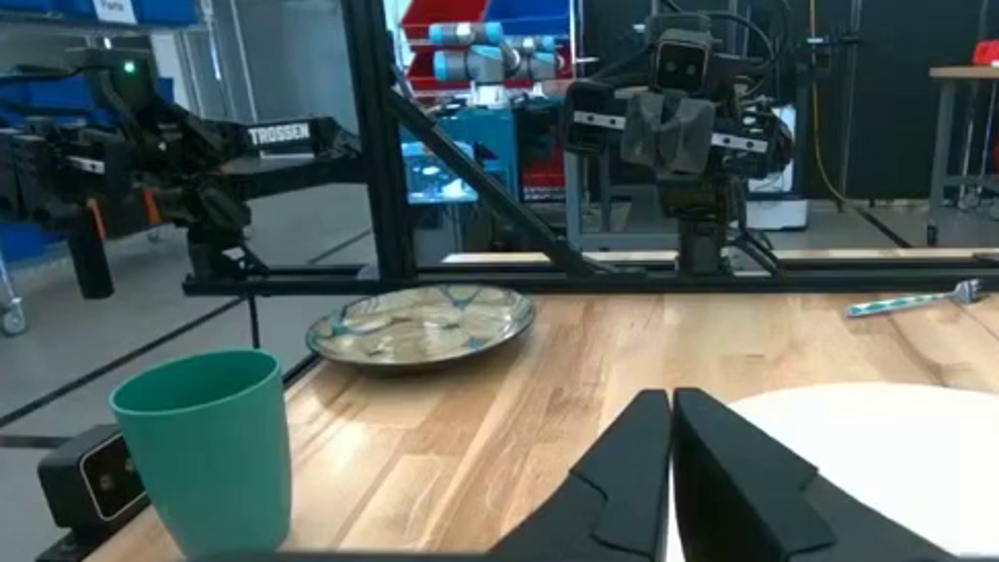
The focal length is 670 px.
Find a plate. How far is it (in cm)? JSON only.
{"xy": [419, 327], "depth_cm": 68.5}
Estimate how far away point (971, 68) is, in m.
3.18
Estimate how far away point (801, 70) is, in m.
4.37
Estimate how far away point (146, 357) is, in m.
2.70
